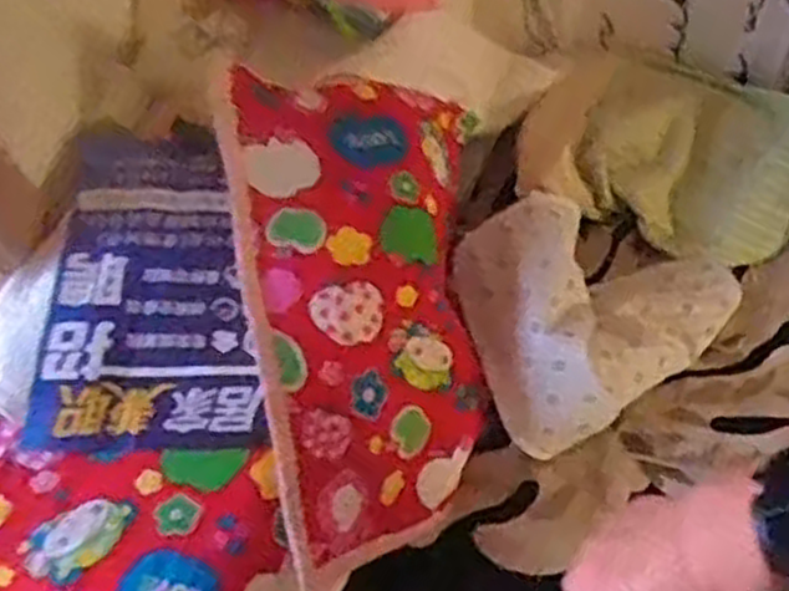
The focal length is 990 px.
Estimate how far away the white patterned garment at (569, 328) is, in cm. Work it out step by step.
Edges: (505, 429), (730, 271)
Real size: about 25.3 cm
Apparent size = sqrt((730 - 505)^2 + (429 - 271)^2) = 275 px
Distance from the camera = focal length * real size / apparent size = 990 * 25.3 / 275 = 91.1 cm
